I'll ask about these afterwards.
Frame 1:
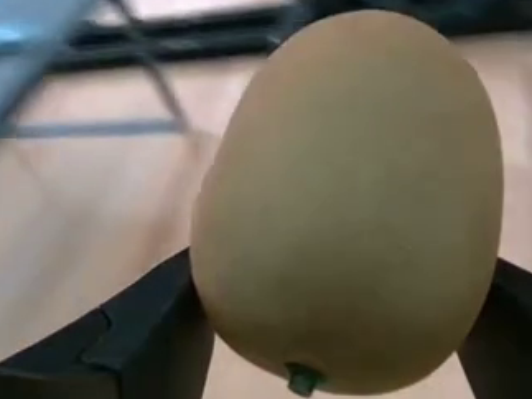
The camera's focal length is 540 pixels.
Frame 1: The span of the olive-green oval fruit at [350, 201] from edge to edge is 1.8 inches.
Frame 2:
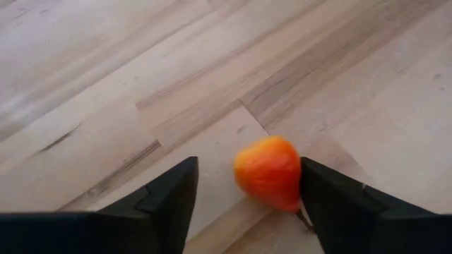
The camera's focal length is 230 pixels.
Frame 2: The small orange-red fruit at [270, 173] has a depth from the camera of 3.9 inches.
